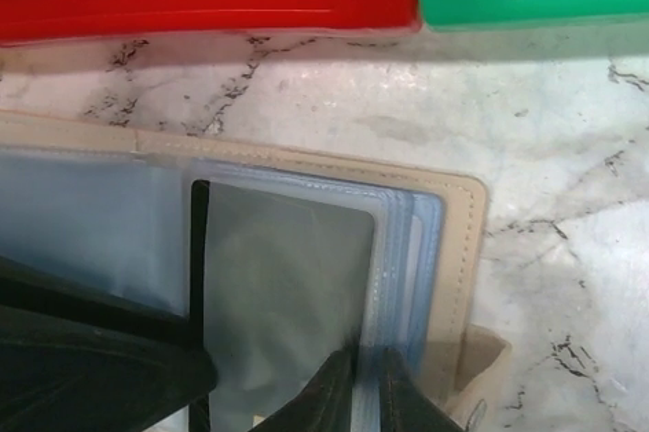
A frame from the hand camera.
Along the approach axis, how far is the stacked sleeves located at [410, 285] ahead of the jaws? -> I'd say 14 mm.
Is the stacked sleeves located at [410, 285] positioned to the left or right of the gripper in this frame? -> Going by the photo, right.
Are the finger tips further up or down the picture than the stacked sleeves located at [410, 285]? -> The finger tips are further down in the picture.
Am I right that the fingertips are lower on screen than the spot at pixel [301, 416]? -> No.
